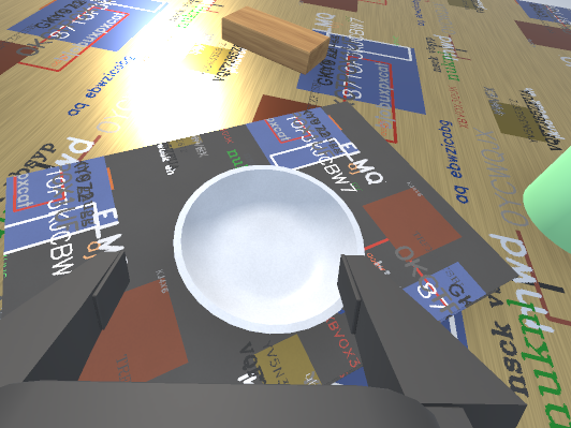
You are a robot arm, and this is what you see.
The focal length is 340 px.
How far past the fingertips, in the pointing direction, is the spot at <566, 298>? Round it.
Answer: approximately 0.04 meters
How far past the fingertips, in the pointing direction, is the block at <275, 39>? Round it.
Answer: approximately 0.22 meters
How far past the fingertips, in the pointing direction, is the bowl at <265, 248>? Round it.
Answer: approximately 0.03 meters
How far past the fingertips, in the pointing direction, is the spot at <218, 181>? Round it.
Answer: approximately 0.04 meters
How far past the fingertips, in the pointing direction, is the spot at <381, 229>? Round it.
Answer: approximately 0.05 meters
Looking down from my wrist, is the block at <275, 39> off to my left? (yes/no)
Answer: no
